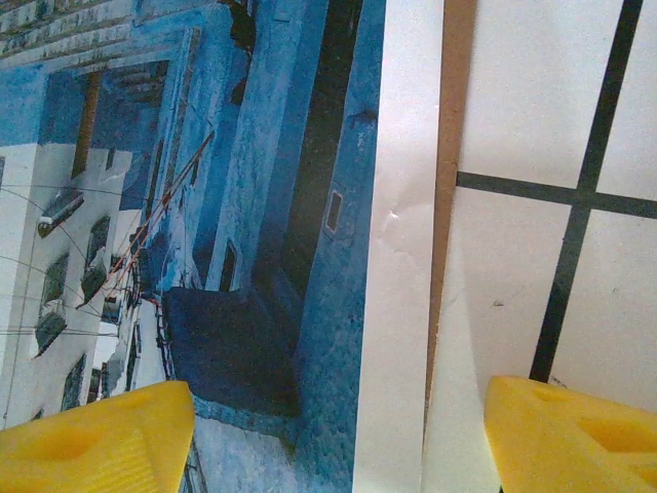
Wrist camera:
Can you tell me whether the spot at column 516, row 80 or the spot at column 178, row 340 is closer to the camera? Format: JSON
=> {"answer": "spot at column 516, row 80"}
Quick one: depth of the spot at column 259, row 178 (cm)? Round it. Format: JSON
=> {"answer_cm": 13}
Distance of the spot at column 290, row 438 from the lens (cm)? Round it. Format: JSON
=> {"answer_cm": 11}
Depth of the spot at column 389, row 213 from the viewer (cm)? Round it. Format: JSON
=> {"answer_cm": 11}
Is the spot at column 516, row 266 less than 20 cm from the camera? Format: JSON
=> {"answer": true}
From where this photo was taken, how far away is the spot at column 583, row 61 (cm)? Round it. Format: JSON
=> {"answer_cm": 10}
